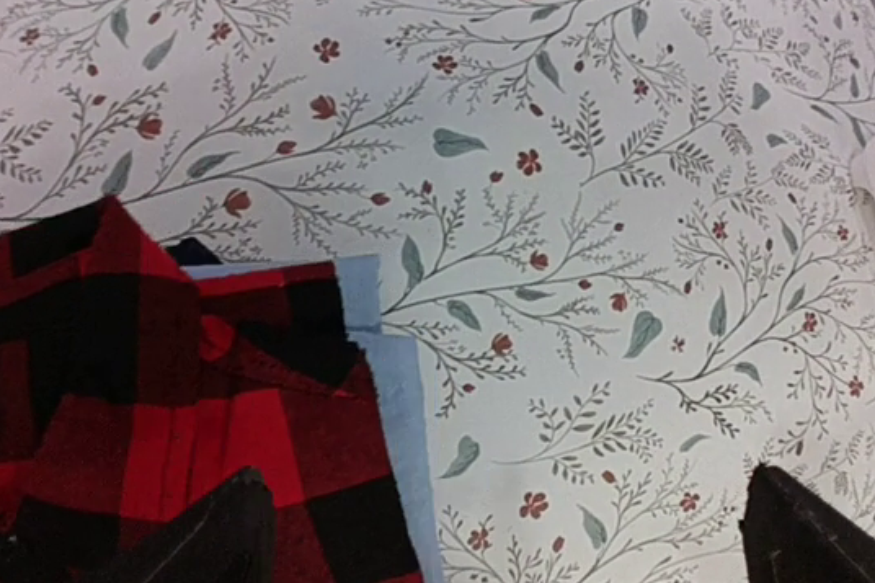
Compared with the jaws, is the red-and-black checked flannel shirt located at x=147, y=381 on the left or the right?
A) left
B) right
A)
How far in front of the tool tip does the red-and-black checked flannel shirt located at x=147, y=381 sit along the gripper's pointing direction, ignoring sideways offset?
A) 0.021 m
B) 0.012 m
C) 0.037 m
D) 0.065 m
C)
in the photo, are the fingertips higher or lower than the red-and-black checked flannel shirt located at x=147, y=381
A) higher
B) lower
B)
